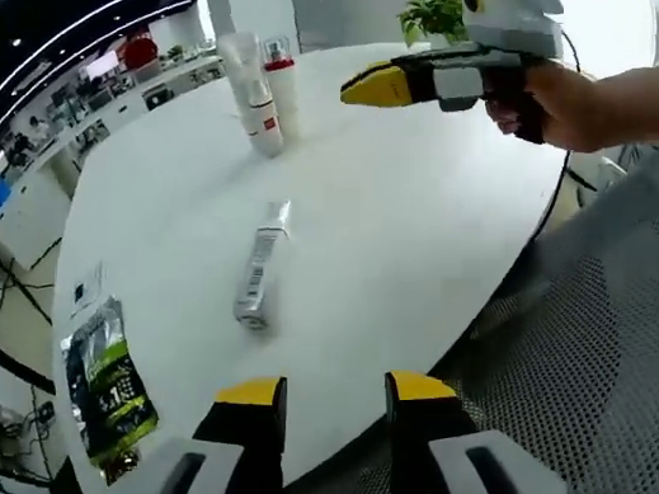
distance from camera to the spot at pixel 343,90 - 6.6 inches.
the spot at pixel 347,191 depth (from camera) - 11.5 inches.
foreground pick, the spot at pixel 461,414 vs the spot at pixel 220,319 - The spot at pixel 461,414.
Euclidean the spot at pixel 426,150–the spot at pixel 461,414 - 13.6 inches.
the spot at pixel 426,150 depth estimate - 13.4 inches.
range to the spot at pixel 290,437 - 5.5 inches.
viewer distance to the spot at pixel 292,465 - 5.0 inches.
